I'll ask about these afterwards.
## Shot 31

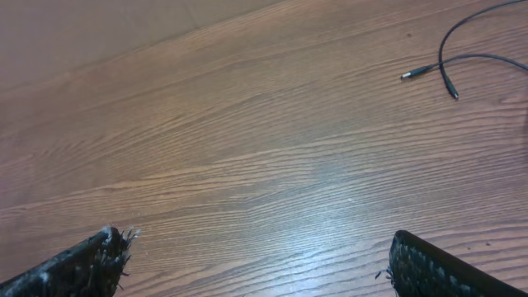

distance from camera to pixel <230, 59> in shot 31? The depth is 56.9 centimeters.
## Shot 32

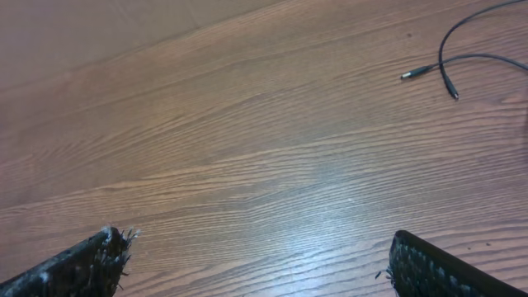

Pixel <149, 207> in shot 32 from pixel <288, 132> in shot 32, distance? 26.6 centimeters
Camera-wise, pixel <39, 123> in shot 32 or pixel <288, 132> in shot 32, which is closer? The closer one is pixel <288, 132> in shot 32.
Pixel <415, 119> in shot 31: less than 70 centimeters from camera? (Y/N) Y
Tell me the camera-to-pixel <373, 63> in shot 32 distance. Depth: 46.8 centimeters.
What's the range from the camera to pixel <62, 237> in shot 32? Looks like 46.9 centimeters.
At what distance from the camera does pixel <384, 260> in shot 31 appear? Roughly 32.7 centimeters.
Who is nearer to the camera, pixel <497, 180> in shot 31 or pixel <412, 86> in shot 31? It looks like pixel <497, 180> in shot 31 is nearer.
